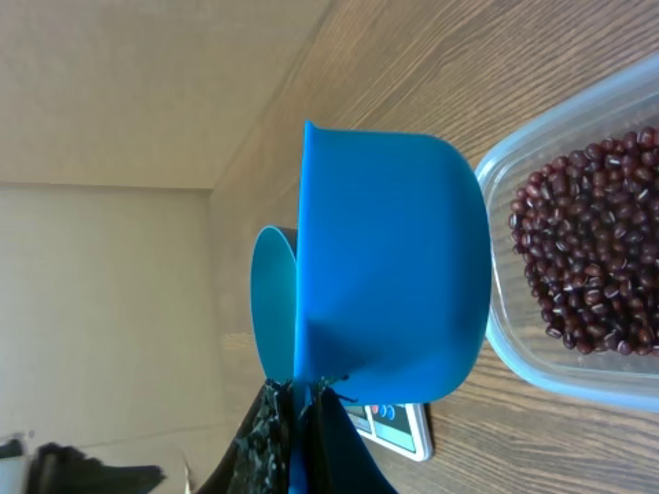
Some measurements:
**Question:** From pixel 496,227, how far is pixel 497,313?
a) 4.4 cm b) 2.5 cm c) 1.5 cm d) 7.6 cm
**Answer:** a

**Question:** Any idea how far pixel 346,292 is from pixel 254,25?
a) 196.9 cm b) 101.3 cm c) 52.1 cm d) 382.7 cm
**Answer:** c

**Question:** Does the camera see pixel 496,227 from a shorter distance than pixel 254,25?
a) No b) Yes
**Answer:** b

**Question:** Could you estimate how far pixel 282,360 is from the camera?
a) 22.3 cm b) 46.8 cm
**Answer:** b

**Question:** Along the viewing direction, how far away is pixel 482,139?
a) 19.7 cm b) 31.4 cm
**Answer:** b

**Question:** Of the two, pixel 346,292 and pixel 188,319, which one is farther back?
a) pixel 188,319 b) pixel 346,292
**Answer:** a

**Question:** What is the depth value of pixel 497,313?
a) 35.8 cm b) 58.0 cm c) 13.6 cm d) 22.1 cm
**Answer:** d

